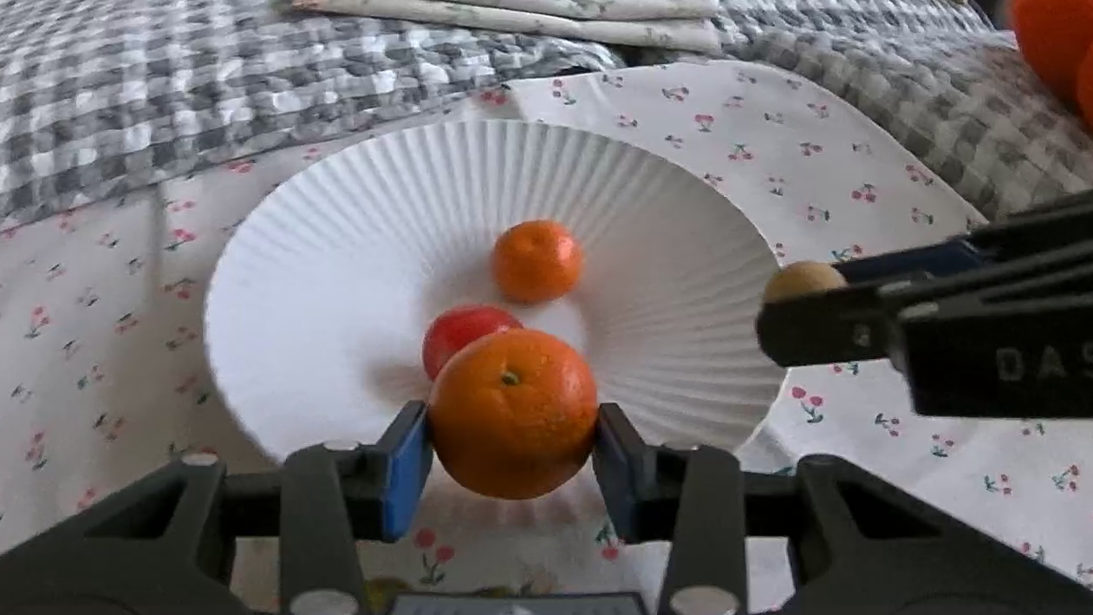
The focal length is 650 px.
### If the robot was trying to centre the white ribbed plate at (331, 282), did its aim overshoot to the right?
Yes

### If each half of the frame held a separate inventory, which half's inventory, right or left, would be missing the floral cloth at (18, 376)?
Right

